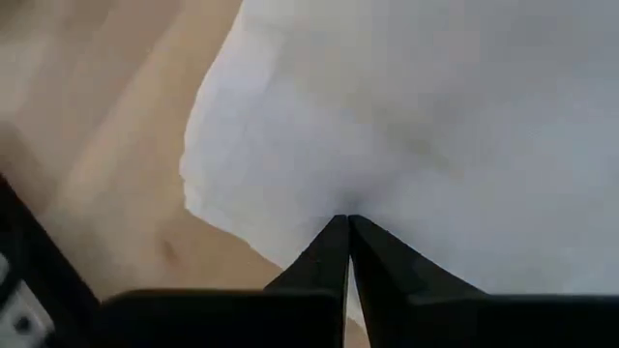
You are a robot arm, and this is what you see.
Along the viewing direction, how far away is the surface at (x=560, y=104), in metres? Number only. 0.093
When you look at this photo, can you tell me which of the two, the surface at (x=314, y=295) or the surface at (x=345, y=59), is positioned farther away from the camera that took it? surface at (x=345, y=59)
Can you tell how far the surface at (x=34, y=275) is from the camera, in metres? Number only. 0.156
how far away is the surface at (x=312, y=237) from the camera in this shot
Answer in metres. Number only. 0.122
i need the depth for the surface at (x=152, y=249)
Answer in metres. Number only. 0.145
